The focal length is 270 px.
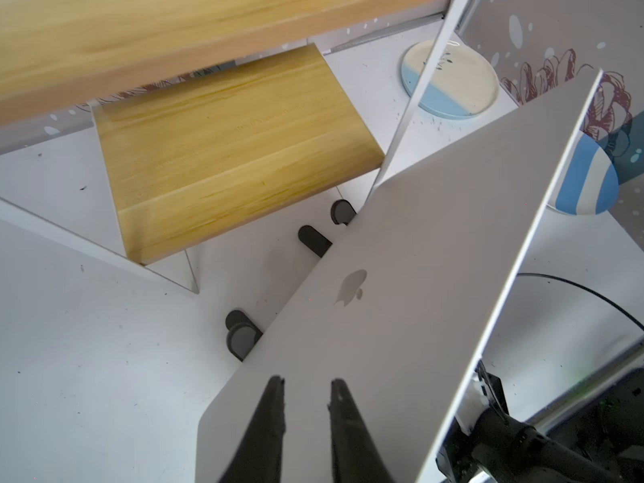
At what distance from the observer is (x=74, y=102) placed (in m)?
0.111

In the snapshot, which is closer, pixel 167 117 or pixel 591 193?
pixel 167 117

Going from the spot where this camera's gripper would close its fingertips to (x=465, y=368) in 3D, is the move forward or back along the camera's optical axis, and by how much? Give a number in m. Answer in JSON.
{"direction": "back", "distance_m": 0.022}

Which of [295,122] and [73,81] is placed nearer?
[73,81]

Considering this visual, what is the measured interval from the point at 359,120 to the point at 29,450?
55.8cm

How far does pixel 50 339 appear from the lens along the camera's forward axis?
0.363m

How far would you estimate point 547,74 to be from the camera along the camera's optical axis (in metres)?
0.587

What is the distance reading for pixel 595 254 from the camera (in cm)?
49.2

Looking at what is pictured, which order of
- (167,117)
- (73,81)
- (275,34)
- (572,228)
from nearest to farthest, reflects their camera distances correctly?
1. (73,81)
2. (275,34)
3. (167,117)
4. (572,228)

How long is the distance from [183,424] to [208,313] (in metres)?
0.133

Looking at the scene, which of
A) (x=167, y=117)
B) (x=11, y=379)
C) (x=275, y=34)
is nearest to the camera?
(x=275, y=34)

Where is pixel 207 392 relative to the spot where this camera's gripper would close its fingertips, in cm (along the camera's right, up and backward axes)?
(-15.2, -14.3, -26.9)

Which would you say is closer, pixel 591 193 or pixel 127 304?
pixel 127 304

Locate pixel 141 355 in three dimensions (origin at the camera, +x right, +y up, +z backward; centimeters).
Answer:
(-25.2, -14.8, -37.0)

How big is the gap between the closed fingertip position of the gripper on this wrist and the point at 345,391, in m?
0.015

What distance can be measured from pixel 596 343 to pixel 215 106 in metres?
0.640

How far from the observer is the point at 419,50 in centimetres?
61.0

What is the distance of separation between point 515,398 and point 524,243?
1.417 feet

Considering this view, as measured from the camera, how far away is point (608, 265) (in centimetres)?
48.8

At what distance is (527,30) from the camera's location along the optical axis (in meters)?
0.588

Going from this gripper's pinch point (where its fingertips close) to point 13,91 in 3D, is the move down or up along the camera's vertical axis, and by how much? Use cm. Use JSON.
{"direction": "up", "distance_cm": 10.4}

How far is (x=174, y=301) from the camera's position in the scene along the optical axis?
39.6 cm

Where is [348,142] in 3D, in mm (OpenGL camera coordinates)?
(30, 109, -316)

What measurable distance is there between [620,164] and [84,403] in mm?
962

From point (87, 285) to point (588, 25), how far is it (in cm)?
94.2

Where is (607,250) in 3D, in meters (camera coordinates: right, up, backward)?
(0.498, -0.015, -0.497)

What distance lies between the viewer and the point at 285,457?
10.8 centimetres
